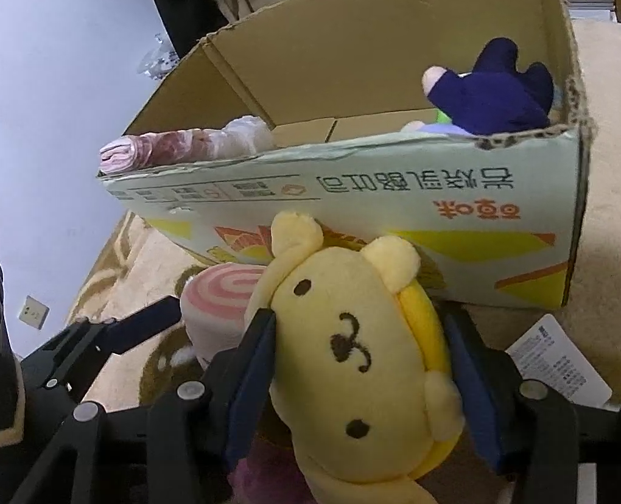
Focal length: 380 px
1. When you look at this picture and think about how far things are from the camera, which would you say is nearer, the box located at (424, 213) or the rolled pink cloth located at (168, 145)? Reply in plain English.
In the depth comparison of the box located at (424, 213) and the rolled pink cloth located at (168, 145), the closer one is the box.
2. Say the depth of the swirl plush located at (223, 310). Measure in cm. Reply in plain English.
The swirl plush located at (223, 310) has a depth from the camera of 17.8 centimeters.
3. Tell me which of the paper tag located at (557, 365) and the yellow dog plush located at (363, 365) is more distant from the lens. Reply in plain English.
Of the paper tag located at (557, 365) and the yellow dog plush located at (363, 365), the camera is farther from the paper tag.
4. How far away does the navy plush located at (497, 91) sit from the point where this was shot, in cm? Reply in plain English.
The estimated depth of the navy plush located at (497, 91) from the camera is 12.2 centimeters.
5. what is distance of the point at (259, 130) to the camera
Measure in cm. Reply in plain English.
In camera coordinates, the point at (259, 130) has a depth of 22.2 centimeters.
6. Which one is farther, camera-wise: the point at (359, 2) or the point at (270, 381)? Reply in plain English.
For the point at (359, 2) versus the point at (270, 381), the deeper object is the point at (359, 2).
